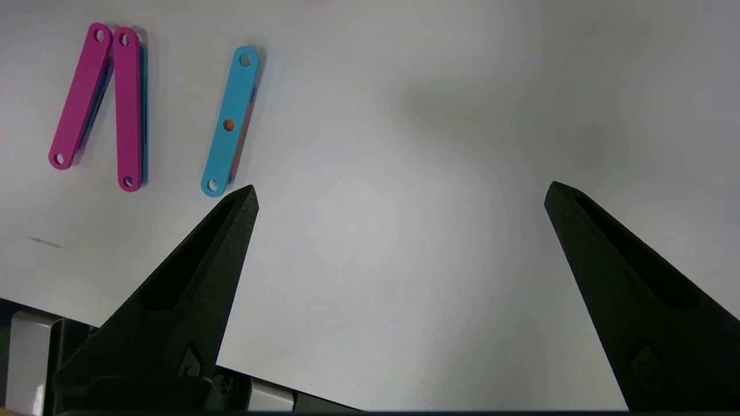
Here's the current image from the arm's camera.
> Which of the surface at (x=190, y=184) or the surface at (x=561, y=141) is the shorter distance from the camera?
surface at (x=561, y=141)
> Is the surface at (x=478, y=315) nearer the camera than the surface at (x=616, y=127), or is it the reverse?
surface at (x=616, y=127)
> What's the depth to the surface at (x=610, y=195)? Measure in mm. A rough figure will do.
271
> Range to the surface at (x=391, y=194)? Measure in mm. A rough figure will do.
295
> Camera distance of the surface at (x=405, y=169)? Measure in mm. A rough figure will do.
290
